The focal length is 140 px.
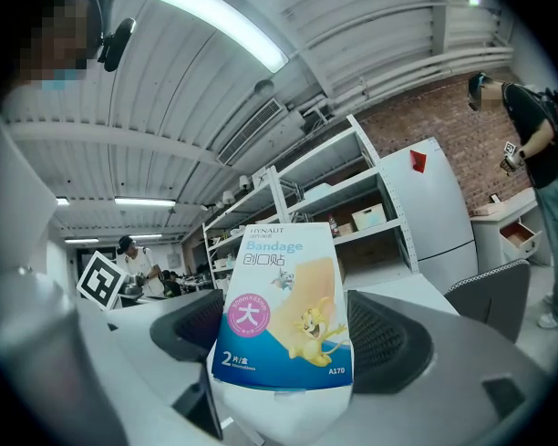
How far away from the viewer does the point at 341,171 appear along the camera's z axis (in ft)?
5.391

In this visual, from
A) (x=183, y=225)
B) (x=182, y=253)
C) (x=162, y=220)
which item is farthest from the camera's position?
(x=182, y=253)

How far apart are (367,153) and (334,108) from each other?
0.745 metres

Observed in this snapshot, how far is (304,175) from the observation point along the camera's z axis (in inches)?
64.34

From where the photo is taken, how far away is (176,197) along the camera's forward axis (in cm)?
284.9

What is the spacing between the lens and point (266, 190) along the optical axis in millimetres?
1738

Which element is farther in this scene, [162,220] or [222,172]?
[162,220]

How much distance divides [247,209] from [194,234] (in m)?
3.579

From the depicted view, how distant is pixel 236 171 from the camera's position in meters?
2.778

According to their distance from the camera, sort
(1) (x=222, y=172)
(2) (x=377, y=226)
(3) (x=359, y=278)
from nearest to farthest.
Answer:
(2) (x=377, y=226) < (3) (x=359, y=278) < (1) (x=222, y=172)

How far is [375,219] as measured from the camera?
3.019 feet

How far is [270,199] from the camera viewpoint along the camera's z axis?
82.88 inches

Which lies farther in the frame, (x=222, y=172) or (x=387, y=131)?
(x=222, y=172)

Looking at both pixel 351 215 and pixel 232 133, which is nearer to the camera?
pixel 351 215

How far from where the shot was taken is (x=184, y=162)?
2067mm

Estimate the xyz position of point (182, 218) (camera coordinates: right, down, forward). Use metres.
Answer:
(-3.256, -0.163, 4.153)

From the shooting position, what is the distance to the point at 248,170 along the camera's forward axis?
233.0 cm

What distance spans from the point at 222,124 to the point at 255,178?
841mm

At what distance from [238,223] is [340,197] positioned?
2.076 m

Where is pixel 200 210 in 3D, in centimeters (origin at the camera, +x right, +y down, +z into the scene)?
(-243.0, -39.9, 393.4)

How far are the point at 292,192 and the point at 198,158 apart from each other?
4.987 ft

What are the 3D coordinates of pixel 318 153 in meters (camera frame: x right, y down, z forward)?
(0.387, -0.684, 1.250)

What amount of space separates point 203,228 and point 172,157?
4.770ft
